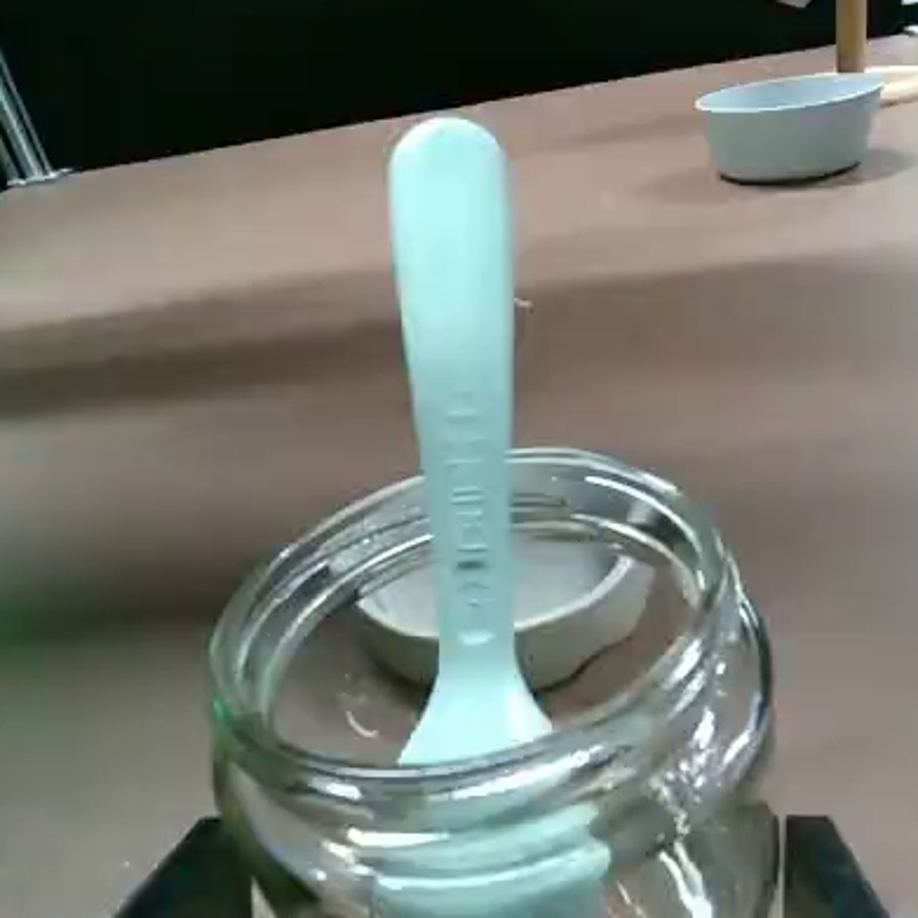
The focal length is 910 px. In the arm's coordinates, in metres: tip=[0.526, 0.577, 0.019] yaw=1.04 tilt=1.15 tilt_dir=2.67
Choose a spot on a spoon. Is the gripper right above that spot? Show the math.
Spoon: at (456, 412)
Where the gripper would land: (523, 827)
Error right in the picture ≈ 0.001 m
Error up in the picture ≈ 0.016 m
Picture right, in the arm's axes = (cos(yaw), sin(yaw)) = (cos(1.04), sin(1.04)) = (0.506, 0.862)
Picture up, in the arm's axes = (-sin(yaw), cos(yaw)) = (-0.862, 0.506)
Move = error right * picture right + error up * picture up = 0.001 * (0.506, 0.862) + 0.016 * (-0.862, 0.506) = (-0.013, 0.009) m
Goal = tip + move = (0.526, 0.577) + (-0.013, 0.009) = (0.513, 0.586) m
Distance to move = sqrt((-0.013)^2 + 0.009^2) = 0.016 m
Lined up (within 0.02 m)? 0.016 < 0.02, so yes
